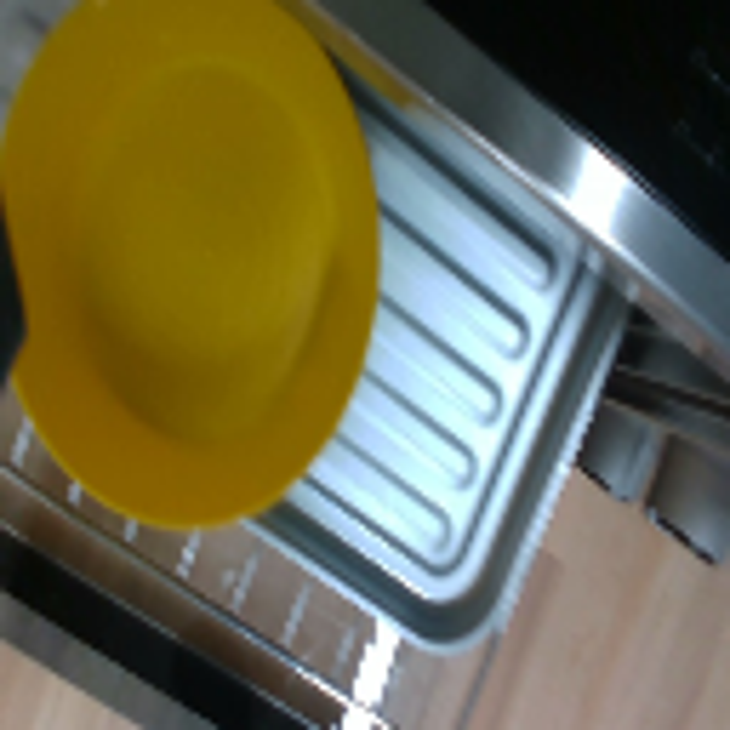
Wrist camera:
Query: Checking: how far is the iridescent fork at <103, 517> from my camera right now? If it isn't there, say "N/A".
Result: N/A
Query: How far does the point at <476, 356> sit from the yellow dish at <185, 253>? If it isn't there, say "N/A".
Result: 4.4 in
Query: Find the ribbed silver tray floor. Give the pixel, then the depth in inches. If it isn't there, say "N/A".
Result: <470, 345>, 10.6 in
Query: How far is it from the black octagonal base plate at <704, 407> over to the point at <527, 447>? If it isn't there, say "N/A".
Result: N/A
